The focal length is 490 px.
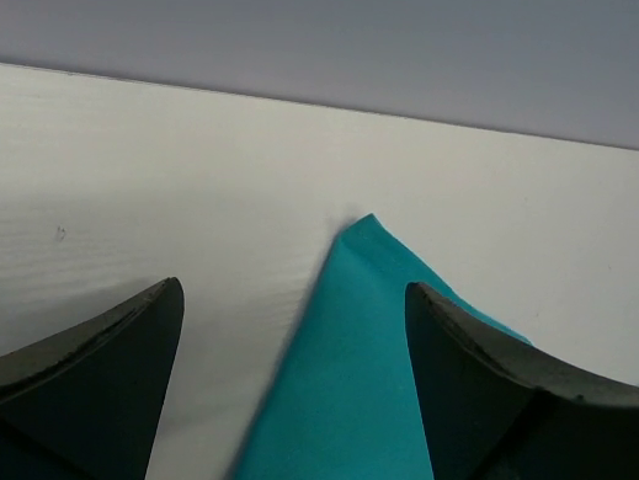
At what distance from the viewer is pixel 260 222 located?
196 millimetres

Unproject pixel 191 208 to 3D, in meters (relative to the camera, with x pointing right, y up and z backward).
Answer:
(-0.048, 0.012, -0.181)

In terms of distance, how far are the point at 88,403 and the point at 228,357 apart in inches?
3.73

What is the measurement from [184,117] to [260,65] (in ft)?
0.13

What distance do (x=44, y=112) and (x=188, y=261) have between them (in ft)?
0.23

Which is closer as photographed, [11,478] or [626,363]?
[11,478]

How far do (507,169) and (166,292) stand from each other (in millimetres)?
234

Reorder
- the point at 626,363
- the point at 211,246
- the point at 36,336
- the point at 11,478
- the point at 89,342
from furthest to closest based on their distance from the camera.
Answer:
the point at 626,363
the point at 211,246
the point at 36,336
the point at 89,342
the point at 11,478

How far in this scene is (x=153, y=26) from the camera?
0.17 meters

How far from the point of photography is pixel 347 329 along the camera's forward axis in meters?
0.21

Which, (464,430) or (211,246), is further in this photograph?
(211,246)

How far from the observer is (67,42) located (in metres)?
0.16

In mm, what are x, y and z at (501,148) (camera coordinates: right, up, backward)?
(111, 56, -296)

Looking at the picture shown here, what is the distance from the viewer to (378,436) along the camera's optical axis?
209 millimetres

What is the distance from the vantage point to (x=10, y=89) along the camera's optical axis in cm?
15.2

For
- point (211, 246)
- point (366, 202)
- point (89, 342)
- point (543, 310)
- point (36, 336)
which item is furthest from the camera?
point (543, 310)

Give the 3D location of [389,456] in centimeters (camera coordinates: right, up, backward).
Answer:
(3.0, -9.3, -21.0)

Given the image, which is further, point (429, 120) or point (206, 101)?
point (429, 120)

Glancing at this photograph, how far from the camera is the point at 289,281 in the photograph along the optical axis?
0.655ft

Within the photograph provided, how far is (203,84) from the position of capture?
198 millimetres

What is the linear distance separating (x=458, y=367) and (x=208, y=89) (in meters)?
0.16

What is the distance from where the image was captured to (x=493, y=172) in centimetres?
28.8
